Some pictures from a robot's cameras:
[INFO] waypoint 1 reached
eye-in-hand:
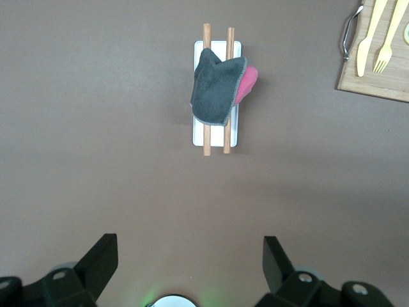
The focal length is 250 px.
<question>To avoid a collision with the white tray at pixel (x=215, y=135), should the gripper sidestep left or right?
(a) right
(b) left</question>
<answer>(b) left</answer>
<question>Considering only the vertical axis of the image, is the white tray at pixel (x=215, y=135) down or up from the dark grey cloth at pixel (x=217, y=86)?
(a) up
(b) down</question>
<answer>(b) down</answer>
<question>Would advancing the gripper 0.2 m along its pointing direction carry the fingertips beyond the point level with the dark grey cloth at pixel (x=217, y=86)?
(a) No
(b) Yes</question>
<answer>(a) No</answer>
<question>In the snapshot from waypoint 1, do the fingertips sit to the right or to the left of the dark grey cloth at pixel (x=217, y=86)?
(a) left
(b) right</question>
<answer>(a) left</answer>
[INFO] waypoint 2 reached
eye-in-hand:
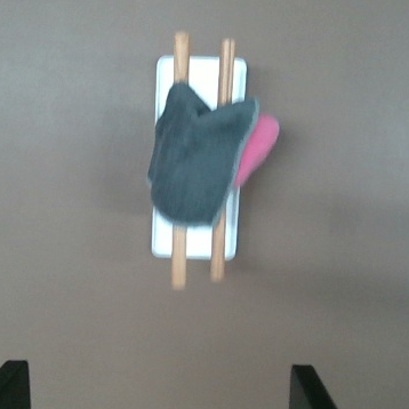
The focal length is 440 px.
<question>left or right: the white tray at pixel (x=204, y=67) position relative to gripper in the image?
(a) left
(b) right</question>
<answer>(b) right</answer>
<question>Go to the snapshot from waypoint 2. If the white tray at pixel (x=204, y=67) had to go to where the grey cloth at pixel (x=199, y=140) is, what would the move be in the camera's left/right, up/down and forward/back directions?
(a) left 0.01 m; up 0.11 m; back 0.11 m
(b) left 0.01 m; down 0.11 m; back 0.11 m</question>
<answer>(b) left 0.01 m; down 0.11 m; back 0.11 m</answer>
